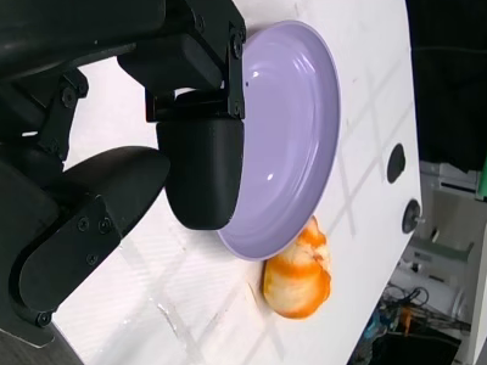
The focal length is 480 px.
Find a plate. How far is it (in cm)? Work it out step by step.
Position in the image: (290, 74)
Edge pixels: (269, 257), (300, 22)
Span in pixels = √((300 − 269)² + (257 − 22)²) = 237 px
Real span ≈ 20.2 cm
Depth = focal length × real span / span in pixels = 480 × 20.2 / 237 = 40.9 cm
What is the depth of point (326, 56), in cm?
42.3
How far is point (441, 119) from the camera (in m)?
0.94
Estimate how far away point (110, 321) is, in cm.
33.1
